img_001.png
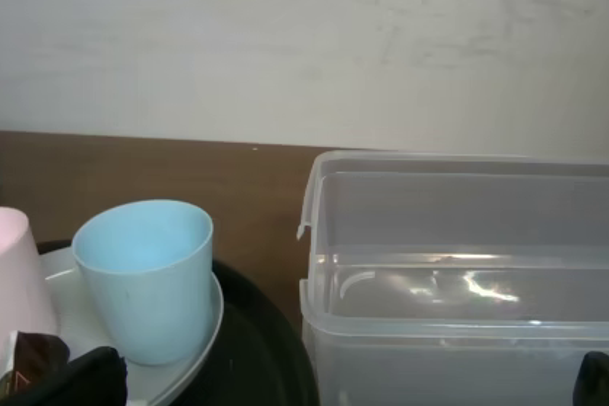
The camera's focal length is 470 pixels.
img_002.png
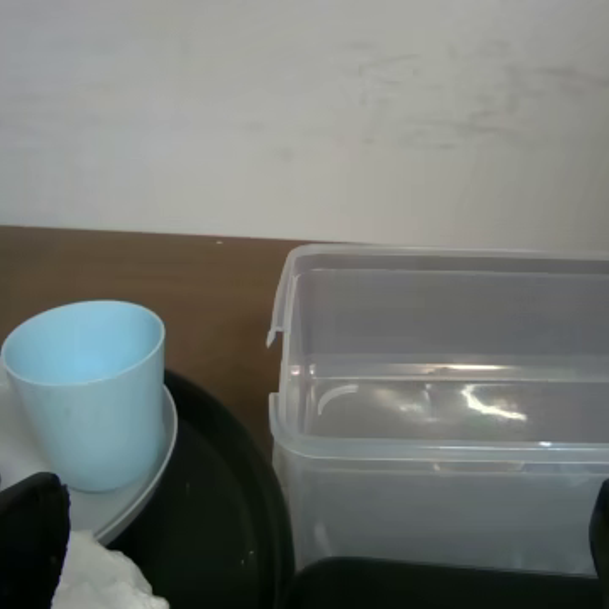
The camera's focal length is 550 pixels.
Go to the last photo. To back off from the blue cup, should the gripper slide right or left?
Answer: right
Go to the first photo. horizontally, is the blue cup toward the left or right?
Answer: left
